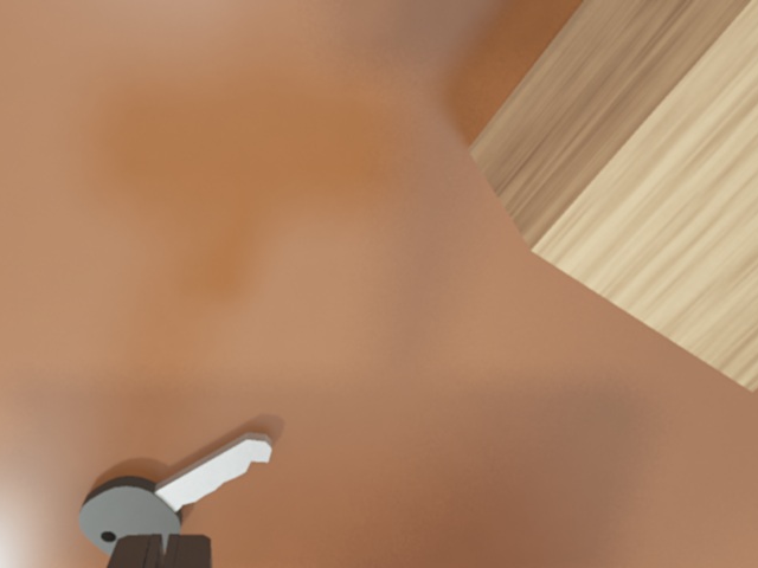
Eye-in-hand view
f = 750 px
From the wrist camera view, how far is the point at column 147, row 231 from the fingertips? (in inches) About 2.4in straight-line.
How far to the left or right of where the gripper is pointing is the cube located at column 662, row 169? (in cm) Probably 7.0cm right.
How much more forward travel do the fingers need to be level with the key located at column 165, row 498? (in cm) Around 4.2cm to go.
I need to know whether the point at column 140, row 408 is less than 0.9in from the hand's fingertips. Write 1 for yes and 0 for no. 0
